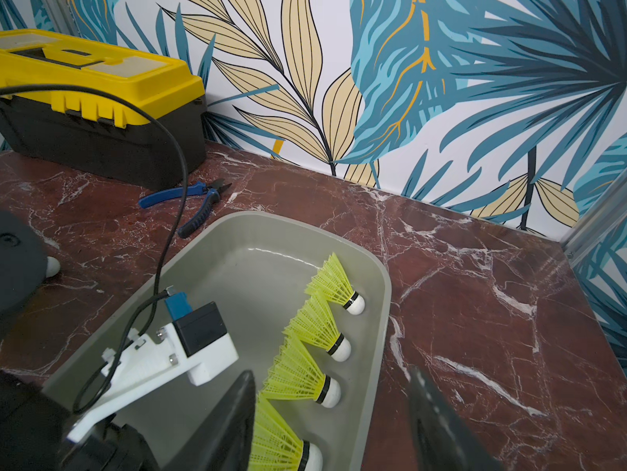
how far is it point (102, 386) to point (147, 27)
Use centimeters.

Around 70.3 cm.

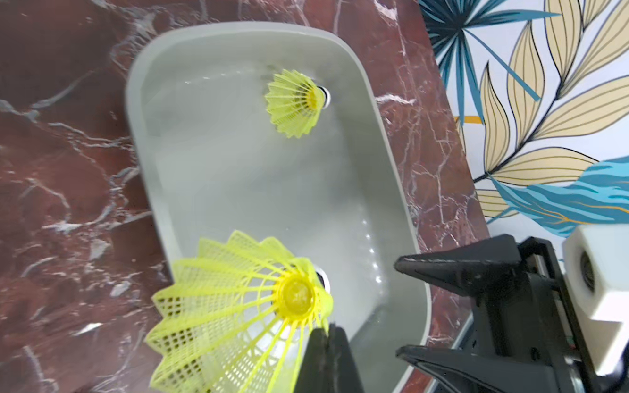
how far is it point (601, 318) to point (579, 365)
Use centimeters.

Around 5.6 cm.

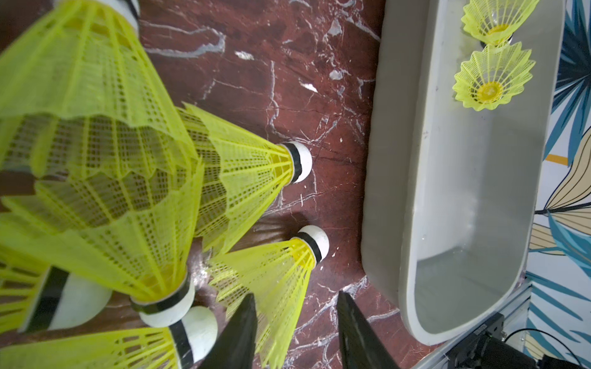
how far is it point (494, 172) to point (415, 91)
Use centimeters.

Around 25.1 cm.

